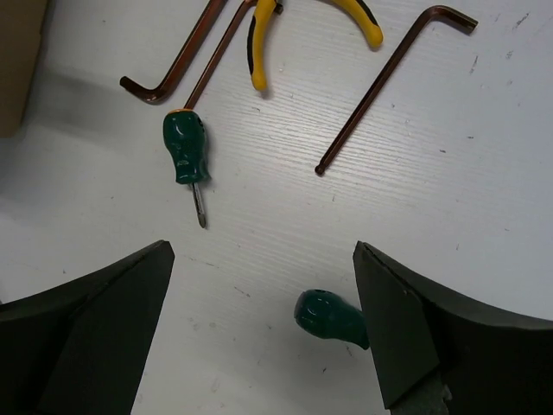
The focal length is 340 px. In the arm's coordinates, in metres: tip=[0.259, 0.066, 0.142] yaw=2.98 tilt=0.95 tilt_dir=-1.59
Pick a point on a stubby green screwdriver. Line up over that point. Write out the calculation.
Stubby green screwdriver: at (328, 318)
Going straight down, the gripper lands at: (301, 240)
Error right in the image ≈ 0.023 m
Error up in the image ≈ -0.054 m
Image right, in the arm's axes = (cos(yaw), sin(yaw)) = (cos(2.98), sin(2.98)) = (-0.987, 0.161)
Image up, in the arm's axes = (-sin(yaw), cos(yaw)) = (-0.161, -0.987)
Move = error right * image right + error up * image up = 0.023 * (-0.987, 0.161) + (-0.054) * (-0.161, -0.987) = (-0.014, 0.057) m
Target = tip + move = (0.259, 0.066) + (-0.014, 0.057) = (0.245, 0.123) m
Distance to move = sqrt((-0.014)^2 + 0.057^2) = 0.059 m
Lined up to begin with (within 0.02 m)? 0.059 >= 0.02, so no
